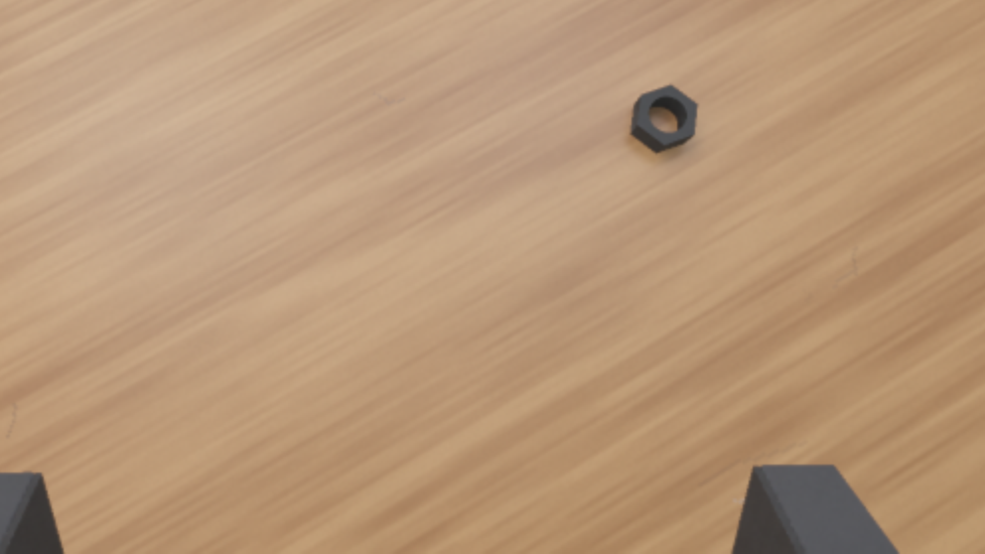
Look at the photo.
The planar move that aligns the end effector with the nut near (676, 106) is 0.07 meters right and 0.00 meters up.
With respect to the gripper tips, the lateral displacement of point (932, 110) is 0.13 meters right.
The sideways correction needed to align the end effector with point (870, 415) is 0.10 meters right.
